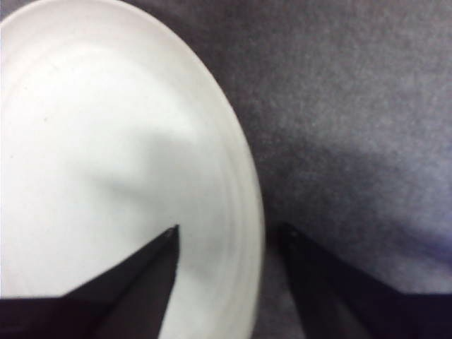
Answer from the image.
Before grasping the plate @ 124,147, what lateral and vertical alignment move is needed in centimetres?
Answer:
5 to the left, 3 up
Advance the TCP 4.6 centimetres along its approach direction: would it remain short of the plate @ 124,147? (yes/no)
Answer:
No.
